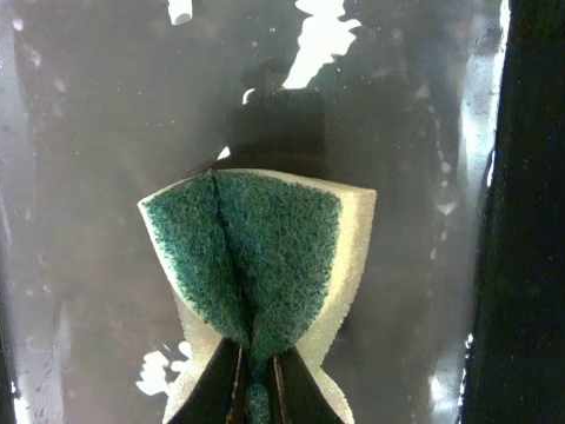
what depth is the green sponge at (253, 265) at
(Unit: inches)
3.6 in.
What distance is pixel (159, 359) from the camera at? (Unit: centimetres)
14.2 cm.
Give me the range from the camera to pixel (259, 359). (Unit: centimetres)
8.2 cm.
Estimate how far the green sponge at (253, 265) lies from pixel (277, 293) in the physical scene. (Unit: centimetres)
0.9 cm.
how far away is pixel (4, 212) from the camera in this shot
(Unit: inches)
5.0 in.
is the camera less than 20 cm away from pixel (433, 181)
Yes.
